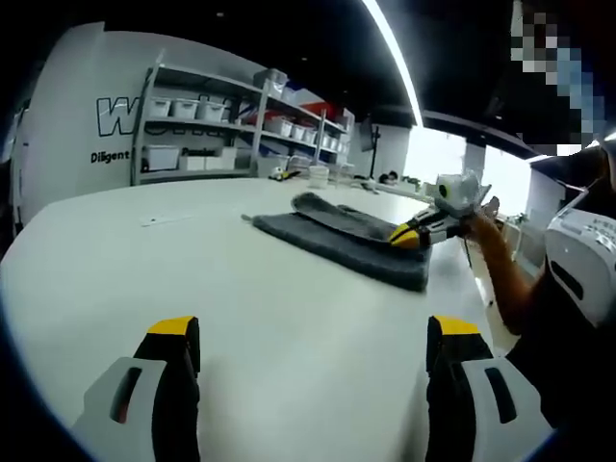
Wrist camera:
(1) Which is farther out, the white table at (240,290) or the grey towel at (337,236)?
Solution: The grey towel.
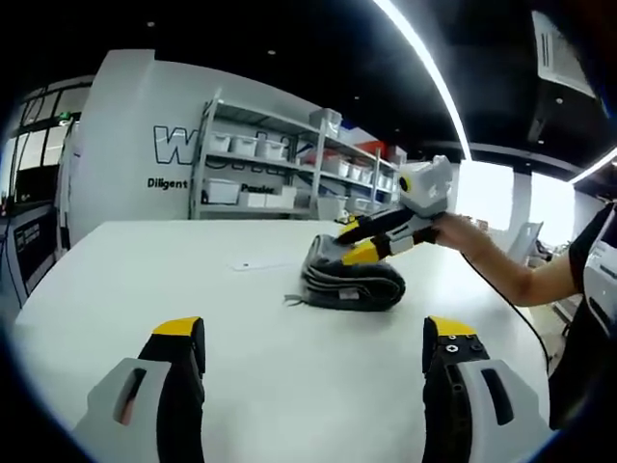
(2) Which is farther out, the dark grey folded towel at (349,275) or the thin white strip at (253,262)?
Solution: The thin white strip.
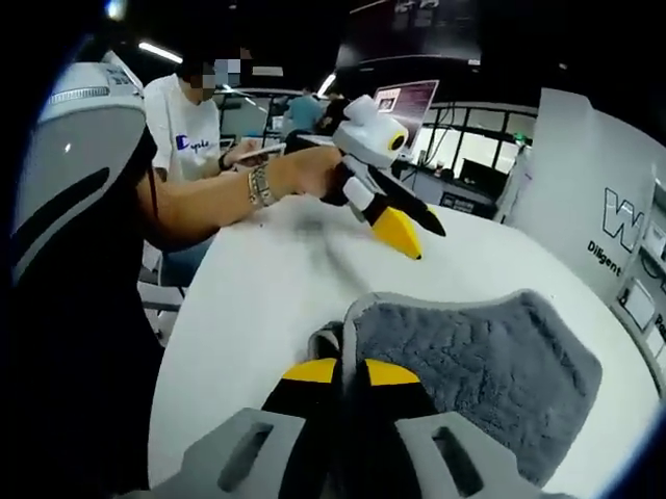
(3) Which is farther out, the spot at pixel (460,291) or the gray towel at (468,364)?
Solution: The spot at pixel (460,291).
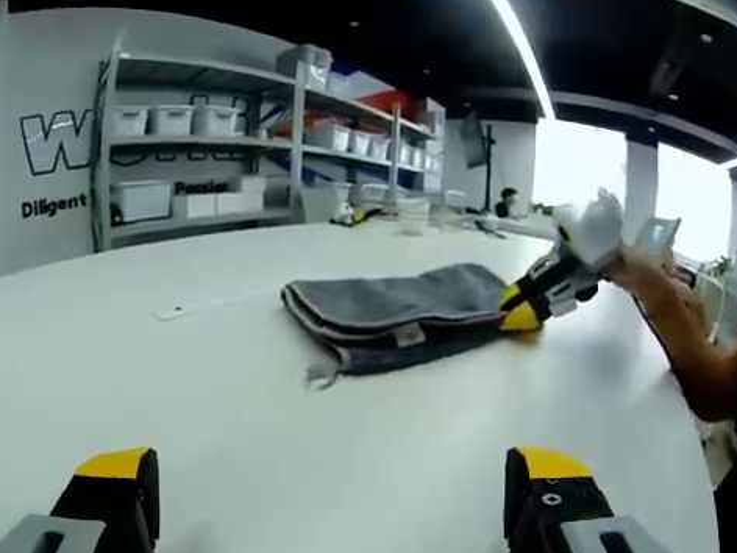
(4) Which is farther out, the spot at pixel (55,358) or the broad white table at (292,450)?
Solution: The spot at pixel (55,358).
